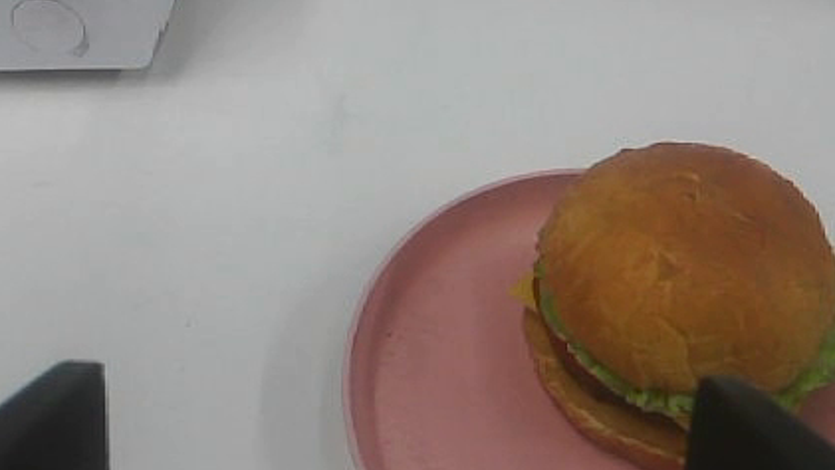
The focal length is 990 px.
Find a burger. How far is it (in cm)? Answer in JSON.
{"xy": [687, 266], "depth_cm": 32.3}
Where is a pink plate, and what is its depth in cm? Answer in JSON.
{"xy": [447, 433], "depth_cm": 38.3}
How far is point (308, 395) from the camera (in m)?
0.403
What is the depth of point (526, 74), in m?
0.538
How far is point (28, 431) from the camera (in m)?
0.092
